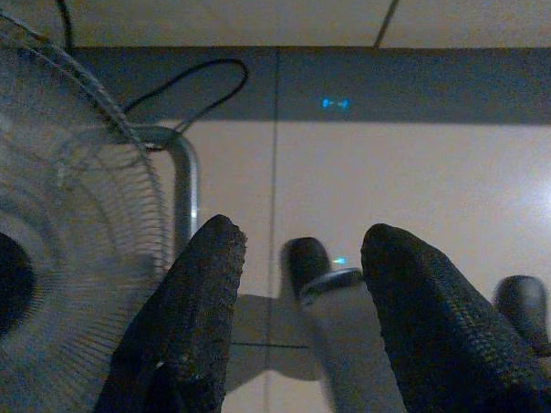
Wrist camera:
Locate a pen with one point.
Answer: not in frame
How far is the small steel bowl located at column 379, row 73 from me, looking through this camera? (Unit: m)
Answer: small steel bowl not found
At which pixel can you see a floor fan, and how far away, in m?
Answer: column 42, row 245, 0.306 m
